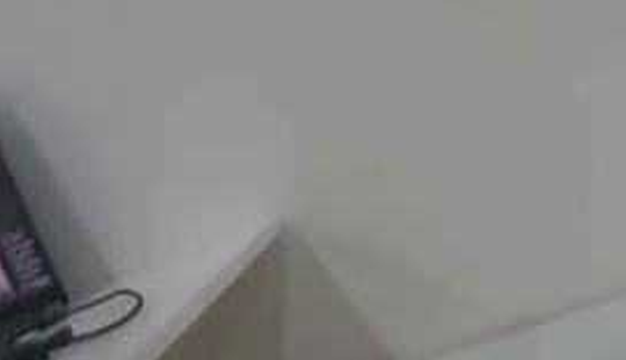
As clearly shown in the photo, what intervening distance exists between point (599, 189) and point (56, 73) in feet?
1.904

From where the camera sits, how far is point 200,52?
816 millimetres

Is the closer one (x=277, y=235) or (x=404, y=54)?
(x=404, y=54)

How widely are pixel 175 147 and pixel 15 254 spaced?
213 mm

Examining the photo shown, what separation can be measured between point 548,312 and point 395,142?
229 millimetres

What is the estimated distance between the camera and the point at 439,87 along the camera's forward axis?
72.7 cm

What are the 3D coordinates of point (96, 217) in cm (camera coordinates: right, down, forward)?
(-23.3, 4.2, 91.9)

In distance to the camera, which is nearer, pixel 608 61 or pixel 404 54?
pixel 608 61

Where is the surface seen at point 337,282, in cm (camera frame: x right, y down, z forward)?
(2.9, 10.9, 82.6)

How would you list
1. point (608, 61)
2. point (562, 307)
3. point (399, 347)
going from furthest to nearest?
point (399, 347)
point (562, 307)
point (608, 61)

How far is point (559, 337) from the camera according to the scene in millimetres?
696

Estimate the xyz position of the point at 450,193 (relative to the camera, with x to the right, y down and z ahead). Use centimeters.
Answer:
(13.7, 1.4, 75.0)

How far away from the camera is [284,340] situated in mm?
871

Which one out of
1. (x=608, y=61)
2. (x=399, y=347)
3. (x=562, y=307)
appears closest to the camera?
(x=608, y=61)

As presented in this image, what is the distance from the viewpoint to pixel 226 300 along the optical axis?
883 mm

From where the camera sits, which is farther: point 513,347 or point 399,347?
point 399,347

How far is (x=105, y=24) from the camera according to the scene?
85.0 cm

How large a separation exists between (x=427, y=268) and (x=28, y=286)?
436mm

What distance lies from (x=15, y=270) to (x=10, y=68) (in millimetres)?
217

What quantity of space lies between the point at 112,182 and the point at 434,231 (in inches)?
14.28

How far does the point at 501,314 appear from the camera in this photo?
76.0 cm

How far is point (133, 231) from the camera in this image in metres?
0.906

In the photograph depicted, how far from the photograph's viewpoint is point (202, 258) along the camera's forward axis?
2.613 ft
